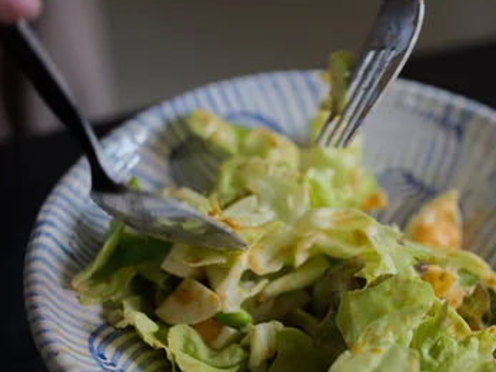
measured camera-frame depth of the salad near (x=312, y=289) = 0.526 m.
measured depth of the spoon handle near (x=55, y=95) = 0.514 m.
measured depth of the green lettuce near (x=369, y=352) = 0.470 m.
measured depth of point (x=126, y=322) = 0.500 m.
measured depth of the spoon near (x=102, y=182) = 0.527 m.
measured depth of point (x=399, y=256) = 0.512 m.
